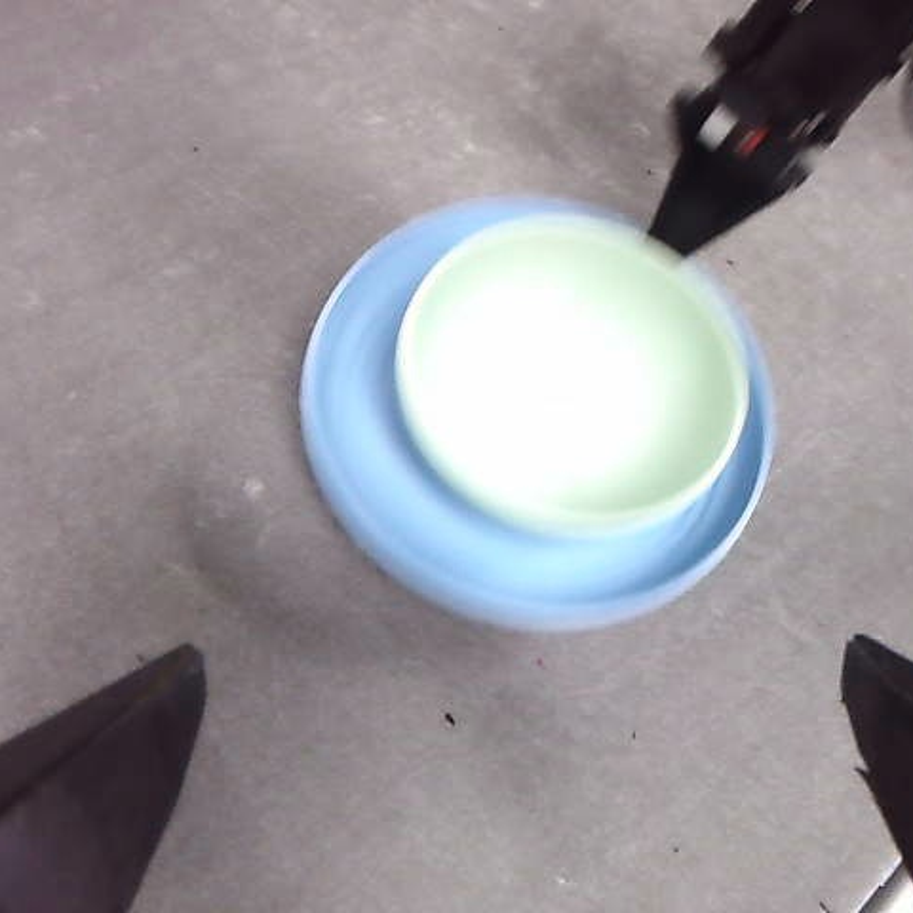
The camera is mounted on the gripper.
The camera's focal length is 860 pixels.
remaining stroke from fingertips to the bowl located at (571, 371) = 24.9 centimeters
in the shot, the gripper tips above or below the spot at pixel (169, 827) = above
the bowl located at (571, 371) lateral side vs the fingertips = right
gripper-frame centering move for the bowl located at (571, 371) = right by 1.7 centimeters, then down by 2.3 centimeters
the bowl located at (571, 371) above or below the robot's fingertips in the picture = above
